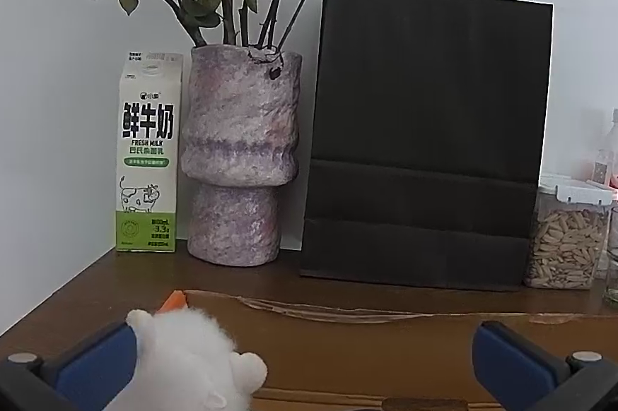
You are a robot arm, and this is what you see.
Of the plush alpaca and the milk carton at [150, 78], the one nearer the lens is the plush alpaca.
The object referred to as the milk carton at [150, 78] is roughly 23.4 centimeters long.
